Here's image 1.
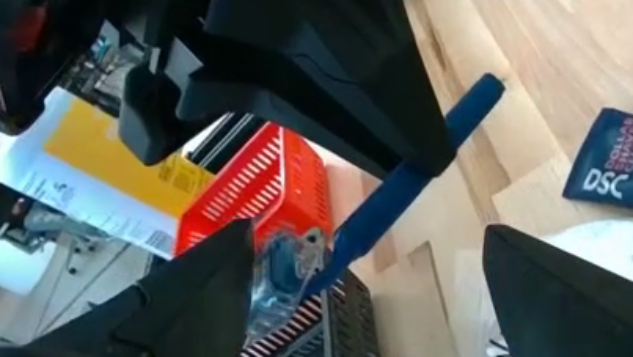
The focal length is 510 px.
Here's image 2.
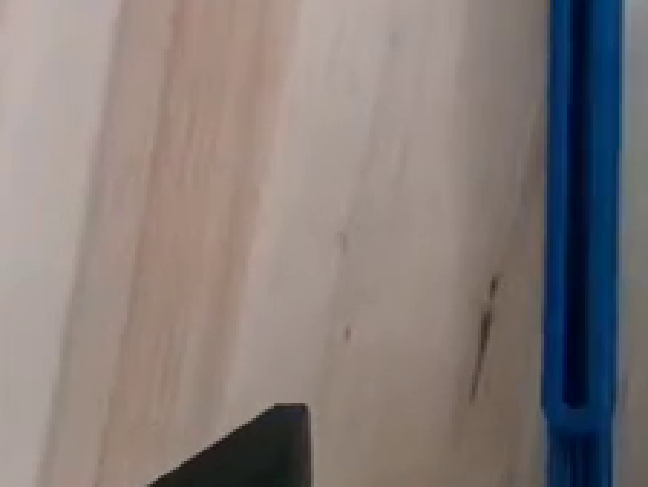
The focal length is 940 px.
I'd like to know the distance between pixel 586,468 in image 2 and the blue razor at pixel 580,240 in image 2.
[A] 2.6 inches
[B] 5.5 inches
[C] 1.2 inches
[C] 1.2 inches

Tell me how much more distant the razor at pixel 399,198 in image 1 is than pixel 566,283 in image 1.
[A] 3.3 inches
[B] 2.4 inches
[B] 2.4 inches

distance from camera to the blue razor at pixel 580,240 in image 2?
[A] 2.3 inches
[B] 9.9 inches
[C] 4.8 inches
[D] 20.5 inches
[C] 4.8 inches

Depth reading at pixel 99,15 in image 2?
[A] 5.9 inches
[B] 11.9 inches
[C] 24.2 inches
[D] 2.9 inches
[A] 5.9 inches

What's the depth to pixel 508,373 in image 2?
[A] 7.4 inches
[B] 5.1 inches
[B] 5.1 inches

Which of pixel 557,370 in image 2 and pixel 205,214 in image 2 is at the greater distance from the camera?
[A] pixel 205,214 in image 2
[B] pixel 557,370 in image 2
[A] pixel 205,214 in image 2

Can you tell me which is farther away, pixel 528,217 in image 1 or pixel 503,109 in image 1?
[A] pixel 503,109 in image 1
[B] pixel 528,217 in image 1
[A] pixel 503,109 in image 1

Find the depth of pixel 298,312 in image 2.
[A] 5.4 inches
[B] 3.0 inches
[A] 5.4 inches

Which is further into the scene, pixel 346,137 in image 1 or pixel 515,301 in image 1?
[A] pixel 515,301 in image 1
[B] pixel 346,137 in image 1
[B] pixel 346,137 in image 1

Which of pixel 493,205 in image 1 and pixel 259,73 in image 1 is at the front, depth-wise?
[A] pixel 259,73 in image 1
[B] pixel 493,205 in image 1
[A] pixel 259,73 in image 1

